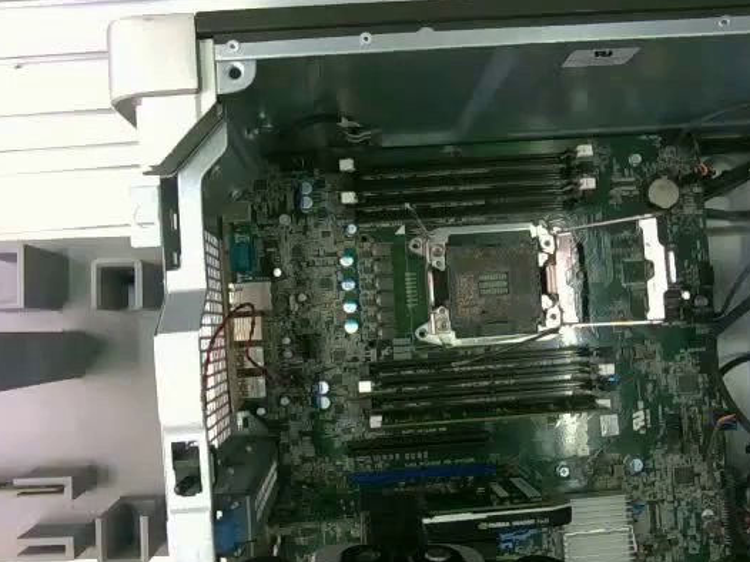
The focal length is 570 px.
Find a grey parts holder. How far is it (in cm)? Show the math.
Pixel: (24, 278)
Opposite edges: (19, 246), (19, 310)
Size in the image = 310 - 246 = 64 px
True size: about 3.8 cm
Distance from the camera = focal length * true size / size in the image = 570 * 3.8 / 64 = 33.8 cm
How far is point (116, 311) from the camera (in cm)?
35.6
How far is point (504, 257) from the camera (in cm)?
35.9
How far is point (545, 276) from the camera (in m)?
0.357
